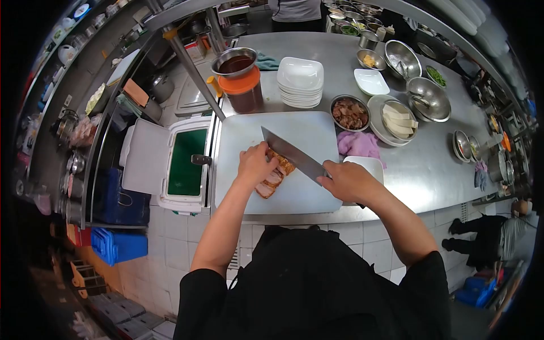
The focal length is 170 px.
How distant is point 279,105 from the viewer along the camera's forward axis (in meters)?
0.656

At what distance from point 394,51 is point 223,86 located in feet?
2.795

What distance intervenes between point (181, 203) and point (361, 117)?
0.857m

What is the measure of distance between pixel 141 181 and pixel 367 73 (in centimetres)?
121.1

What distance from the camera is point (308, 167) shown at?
1.473 ft

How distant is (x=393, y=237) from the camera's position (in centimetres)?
27.1

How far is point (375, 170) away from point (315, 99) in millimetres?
309

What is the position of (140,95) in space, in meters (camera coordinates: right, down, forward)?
(-1.406, -0.781, 1.211)

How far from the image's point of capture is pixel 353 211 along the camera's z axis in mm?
513

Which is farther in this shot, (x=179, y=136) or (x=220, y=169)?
(x=179, y=136)

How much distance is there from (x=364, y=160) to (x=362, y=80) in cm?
38.5

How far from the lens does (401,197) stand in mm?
514

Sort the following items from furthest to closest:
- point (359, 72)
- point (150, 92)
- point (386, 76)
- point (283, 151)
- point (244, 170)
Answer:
point (150, 92)
point (386, 76)
point (359, 72)
point (283, 151)
point (244, 170)

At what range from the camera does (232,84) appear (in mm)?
513

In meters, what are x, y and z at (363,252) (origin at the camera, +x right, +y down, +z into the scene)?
(0.734, 0.697, 1.265)

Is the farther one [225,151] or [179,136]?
[179,136]

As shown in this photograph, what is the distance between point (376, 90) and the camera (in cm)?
60.4

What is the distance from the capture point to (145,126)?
718 mm

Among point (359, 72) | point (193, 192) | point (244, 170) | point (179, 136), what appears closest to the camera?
point (244, 170)

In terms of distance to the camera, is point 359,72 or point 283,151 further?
point 359,72

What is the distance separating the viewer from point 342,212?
20.17 inches

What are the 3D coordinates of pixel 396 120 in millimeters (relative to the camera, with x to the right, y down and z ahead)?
(436, -191, 514)

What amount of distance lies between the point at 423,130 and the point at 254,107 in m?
0.729
